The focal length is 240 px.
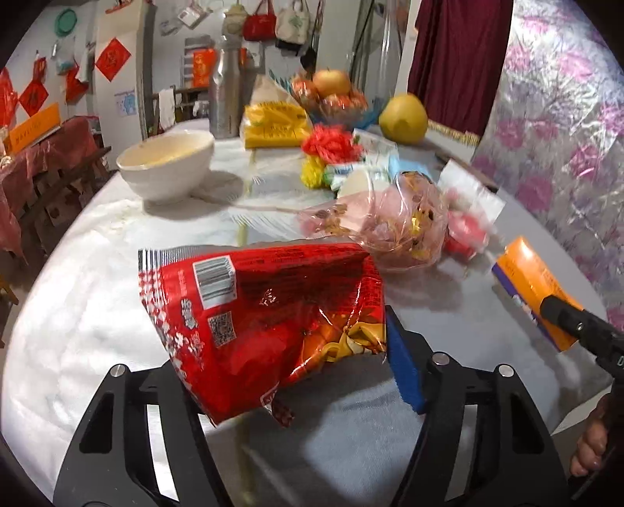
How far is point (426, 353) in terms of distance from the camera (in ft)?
0.26

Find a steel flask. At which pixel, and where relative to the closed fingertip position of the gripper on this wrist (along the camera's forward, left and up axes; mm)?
(224, 89), offset (218, 163, 332)

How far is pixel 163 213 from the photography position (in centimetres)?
21.2

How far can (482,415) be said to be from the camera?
5.5 centimetres

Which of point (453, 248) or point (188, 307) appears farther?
point (453, 248)

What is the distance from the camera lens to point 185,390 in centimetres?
6.1

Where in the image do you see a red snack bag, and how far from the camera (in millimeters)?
(265, 323), 82 millimeters

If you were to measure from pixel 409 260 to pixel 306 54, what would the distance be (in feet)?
7.70

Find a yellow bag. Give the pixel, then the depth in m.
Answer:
[273, 124], 0.364 m

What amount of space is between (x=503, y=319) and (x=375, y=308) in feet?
0.51

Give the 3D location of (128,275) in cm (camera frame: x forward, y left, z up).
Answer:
(15.0, 14.7, -1.9)

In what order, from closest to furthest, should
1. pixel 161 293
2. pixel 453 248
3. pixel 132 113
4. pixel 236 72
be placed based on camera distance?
pixel 161 293
pixel 453 248
pixel 236 72
pixel 132 113

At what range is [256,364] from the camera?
0.07 metres

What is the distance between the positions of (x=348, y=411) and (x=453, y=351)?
85 mm

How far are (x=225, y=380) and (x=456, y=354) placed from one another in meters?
0.15

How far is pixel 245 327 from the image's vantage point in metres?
0.08

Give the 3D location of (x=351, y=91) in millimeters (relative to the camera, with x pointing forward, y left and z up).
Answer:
(429, -84, 341)

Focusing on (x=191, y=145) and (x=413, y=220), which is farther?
(x=191, y=145)

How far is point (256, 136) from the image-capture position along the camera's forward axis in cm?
35.3

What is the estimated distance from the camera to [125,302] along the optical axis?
0.13 metres

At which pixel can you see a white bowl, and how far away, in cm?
[168, 167], 18.0 cm
